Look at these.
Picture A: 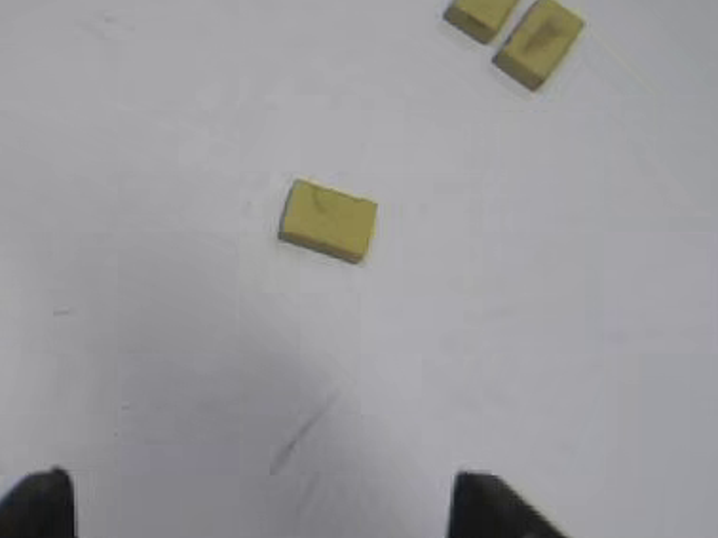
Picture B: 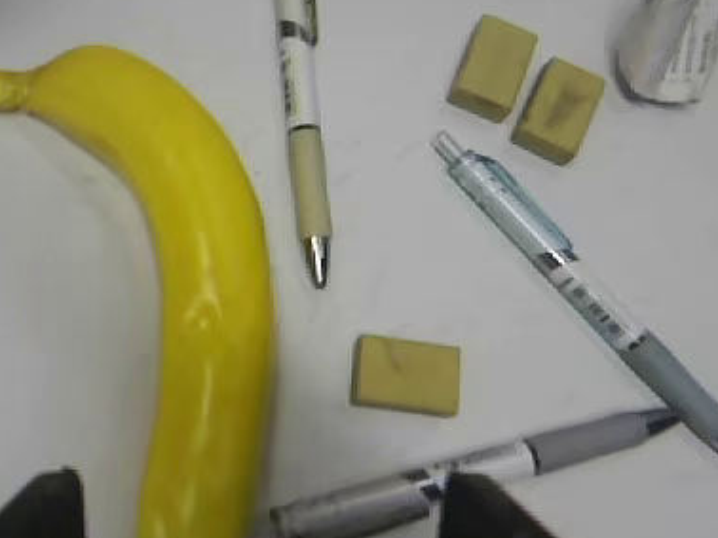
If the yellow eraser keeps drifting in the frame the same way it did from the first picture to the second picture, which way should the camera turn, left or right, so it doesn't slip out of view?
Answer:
right
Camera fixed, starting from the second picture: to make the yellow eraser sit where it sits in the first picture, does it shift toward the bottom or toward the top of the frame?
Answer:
toward the bottom
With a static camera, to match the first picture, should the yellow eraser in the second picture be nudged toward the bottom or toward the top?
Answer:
toward the bottom
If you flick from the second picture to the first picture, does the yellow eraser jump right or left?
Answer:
left
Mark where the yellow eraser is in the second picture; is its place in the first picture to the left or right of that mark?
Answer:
left
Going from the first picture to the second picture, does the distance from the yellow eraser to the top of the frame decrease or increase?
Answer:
decrease
